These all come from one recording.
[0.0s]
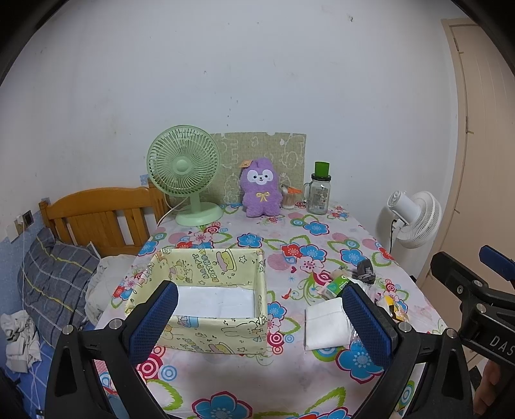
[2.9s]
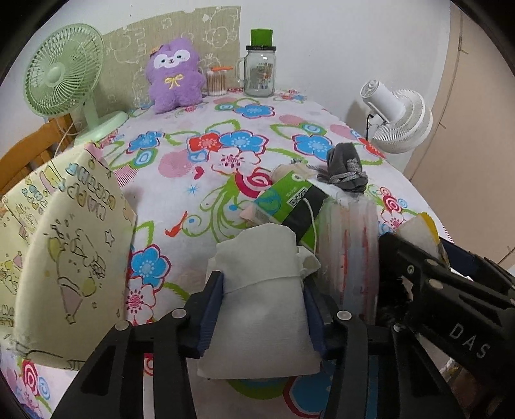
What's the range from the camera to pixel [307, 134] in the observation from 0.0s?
710 millimetres

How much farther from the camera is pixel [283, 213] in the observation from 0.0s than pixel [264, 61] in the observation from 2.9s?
376 millimetres

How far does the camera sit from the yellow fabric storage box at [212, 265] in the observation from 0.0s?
353 millimetres

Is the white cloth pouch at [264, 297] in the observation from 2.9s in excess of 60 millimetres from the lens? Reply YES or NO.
YES

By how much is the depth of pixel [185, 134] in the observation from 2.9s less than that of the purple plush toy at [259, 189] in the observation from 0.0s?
384 millimetres

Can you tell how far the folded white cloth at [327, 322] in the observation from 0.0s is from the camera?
277 millimetres

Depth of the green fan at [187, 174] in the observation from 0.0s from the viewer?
520 millimetres

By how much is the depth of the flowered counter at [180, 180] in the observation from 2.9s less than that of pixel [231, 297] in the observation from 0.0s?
138 millimetres

